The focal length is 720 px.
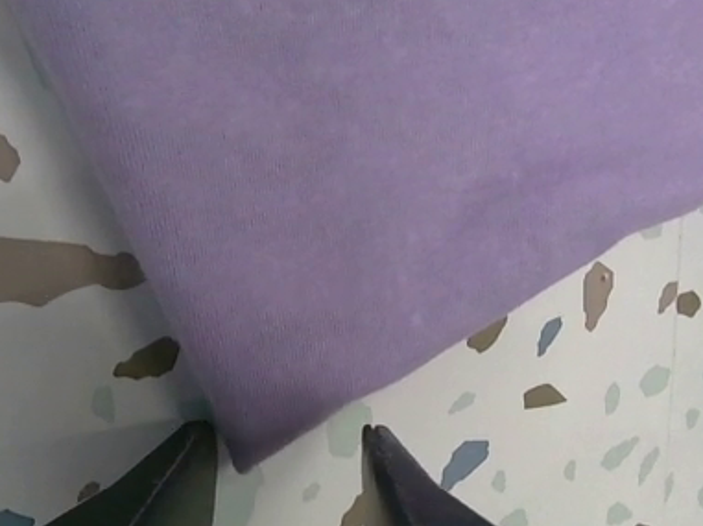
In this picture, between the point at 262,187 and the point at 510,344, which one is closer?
the point at 262,187

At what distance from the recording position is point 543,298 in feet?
0.627

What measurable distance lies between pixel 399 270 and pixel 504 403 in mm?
72

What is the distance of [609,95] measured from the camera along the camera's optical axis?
16.3 centimetres

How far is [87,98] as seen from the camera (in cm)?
10.8

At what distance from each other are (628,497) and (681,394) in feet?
0.133

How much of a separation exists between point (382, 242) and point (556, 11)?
0.188 feet

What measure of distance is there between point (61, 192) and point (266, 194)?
34mm

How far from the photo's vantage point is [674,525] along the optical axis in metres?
0.275

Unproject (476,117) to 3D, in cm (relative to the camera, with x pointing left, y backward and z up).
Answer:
(-2.4, -14.3, 2.8)

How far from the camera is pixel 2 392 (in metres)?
0.123

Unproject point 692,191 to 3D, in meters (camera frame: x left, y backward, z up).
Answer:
(-0.089, -0.193, 0.019)

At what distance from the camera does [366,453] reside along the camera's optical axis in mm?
130

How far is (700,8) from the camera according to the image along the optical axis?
0.170 meters

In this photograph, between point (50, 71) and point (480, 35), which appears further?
point (480, 35)

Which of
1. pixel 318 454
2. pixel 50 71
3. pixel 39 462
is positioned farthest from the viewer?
pixel 318 454

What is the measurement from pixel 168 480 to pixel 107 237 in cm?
4.5

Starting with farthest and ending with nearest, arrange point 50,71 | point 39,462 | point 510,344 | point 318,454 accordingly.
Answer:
point 510,344 > point 318,454 > point 39,462 > point 50,71

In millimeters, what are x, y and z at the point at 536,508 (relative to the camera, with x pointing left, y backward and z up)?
(-58, -222, -77)

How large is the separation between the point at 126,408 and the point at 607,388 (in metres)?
0.149

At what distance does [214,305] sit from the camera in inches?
4.94

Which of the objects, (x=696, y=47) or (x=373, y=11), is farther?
(x=696, y=47)

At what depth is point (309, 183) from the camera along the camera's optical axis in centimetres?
12.8
